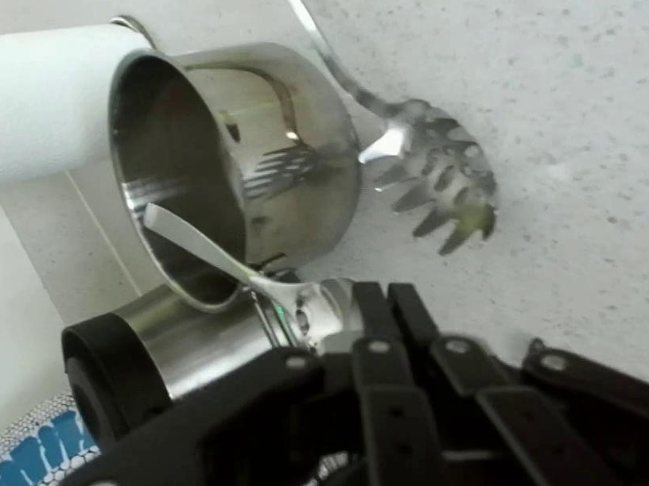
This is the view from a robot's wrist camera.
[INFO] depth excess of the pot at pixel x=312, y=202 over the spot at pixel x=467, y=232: 52 mm
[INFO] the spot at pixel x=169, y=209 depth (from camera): 434 mm
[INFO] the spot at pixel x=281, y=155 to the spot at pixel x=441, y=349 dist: 228 mm
